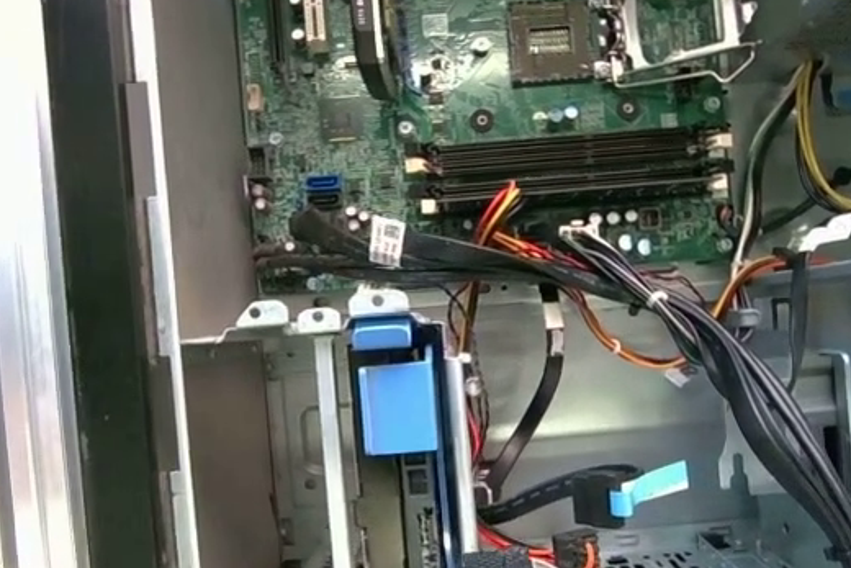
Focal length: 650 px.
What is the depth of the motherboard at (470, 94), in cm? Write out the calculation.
Actual size ≈ 24.4 cm
Edge pixels: (243, 94), (724, 94)
Apparent size = 724 − 243 = 481 px
Distance = focal length × actual size ÷ apparent size = 650 × 24.4 ÷ 481 = 33.0 cm
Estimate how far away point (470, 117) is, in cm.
33.0
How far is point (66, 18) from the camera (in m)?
0.17
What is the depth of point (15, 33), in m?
0.34
